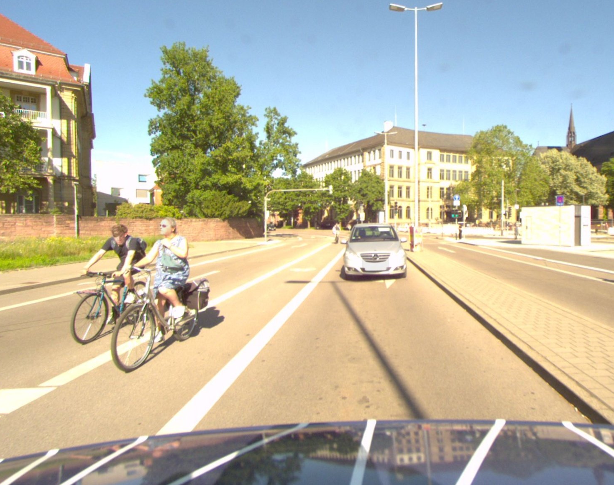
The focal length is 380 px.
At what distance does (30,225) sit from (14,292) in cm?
2155

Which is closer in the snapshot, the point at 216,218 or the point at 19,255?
the point at 19,255

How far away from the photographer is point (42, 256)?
18700 millimetres

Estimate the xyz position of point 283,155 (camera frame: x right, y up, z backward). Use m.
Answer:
(-2.13, 9.74, -43.38)

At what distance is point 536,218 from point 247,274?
70.4 ft

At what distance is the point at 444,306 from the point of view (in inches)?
283

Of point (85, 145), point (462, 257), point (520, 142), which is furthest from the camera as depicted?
point (520, 142)

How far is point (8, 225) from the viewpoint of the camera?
96.8 ft

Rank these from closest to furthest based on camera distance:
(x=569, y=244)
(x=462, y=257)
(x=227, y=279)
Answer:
(x=227, y=279), (x=462, y=257), (x=569, y=244)

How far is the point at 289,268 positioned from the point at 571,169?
75131 millimetres

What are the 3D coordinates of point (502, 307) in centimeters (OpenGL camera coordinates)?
(350, -117, -629)

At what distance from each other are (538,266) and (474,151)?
6340cm

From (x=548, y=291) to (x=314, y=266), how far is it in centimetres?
894

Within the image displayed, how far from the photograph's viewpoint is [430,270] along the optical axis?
11871 millimetres

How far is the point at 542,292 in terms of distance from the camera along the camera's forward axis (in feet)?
26.9

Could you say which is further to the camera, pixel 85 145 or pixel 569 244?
pixel 85 145

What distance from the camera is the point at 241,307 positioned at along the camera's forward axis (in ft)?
27.8

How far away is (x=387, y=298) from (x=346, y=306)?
1.09 metres

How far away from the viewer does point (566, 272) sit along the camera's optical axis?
465 inches

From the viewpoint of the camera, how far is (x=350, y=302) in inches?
328

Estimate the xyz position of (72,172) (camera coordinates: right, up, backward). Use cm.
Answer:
(-2237, 697, -4204)

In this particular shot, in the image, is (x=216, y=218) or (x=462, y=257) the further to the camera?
(x=216, y=218)

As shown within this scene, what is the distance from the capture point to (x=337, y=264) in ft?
53.8
